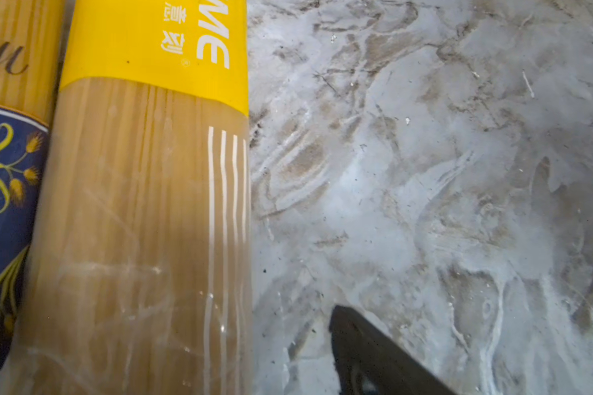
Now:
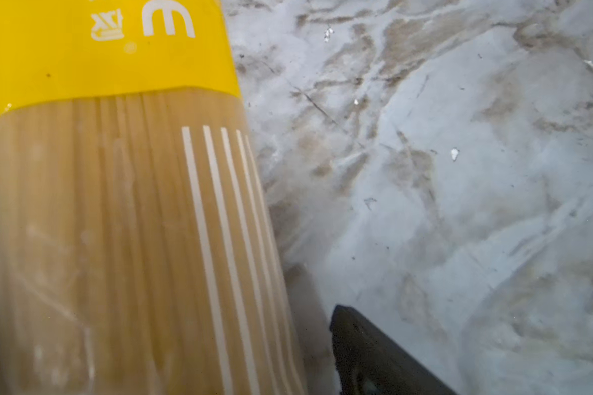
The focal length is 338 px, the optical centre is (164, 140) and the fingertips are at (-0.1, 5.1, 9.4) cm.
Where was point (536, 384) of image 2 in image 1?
[452, 251]
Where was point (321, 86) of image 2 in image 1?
[331, 72]
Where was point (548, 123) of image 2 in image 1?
[455, 106]
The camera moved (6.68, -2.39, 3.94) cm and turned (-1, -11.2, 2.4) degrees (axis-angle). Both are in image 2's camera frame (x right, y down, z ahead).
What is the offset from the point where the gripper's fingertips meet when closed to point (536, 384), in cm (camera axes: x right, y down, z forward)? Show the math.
Same point in image 1: (452, 251)
Lens distortion: small
With the camera's turn undone = (452, 251) rotated by (1, 11.2, -2.4) degrees = (594, 252)
Parallax in y = 252 - 384 = -132 px
Pixels from centre = 252 - 140 = 112 px
Depth = (focal length * move down - pixels from centre * move ahead) / parallax = (338 * (-2.39) - 112 * 3.94) / (-132) = (-807.82 - 441.28) / (-132) = -1249.1 / (-132) = 9.5 cm
Right of the camera ≈ 10.5 cm
Down from the camera ≈ 6.4 cm
From the fingertips = (right, down, depth) - fingertips = (10.5, 6.4, 9.5) - (-0.1, 5.1, 9.4) = (10.6, 1.3, 0.1) cm
Would the fingertips close on that exact spot? no
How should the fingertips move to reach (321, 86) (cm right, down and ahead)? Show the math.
Same point in image 1: (331, 72)
Lens distortion: small
With the camera's turn undone = (331, 72) rotated by (1, 11.2, -2.4) degrees = (420, 47)
Parallax in x = 420 - 321 = 99 px
Pixels from centre = 420 - 164 = 256 px
Depth = (focal length * move right - pixels from centre * move ahead) / parallax = (338 * 6.68 - 256 * 3.94) / 99 = (2257.84 - 1008.64) / 99 = 1249.2 / 99 = 12.6 cm
Right of the camera = (x - centre x) * depth / focal length = (321 - 164) * 12.6 / 338 = 5.9 cm
Down from the camera = (y - centre y) * depth / focal length = (86 - 140) * 12.6 / 338 = -2.0 cm
From the fingertips = (right, down, depth) - fingertips = (5.9, -2.0, 12.6) - (-0.1, 5.1, 9.4) = (6.0, -7.1, 3.2) cm
Would the fingertips close on that exact spot? no
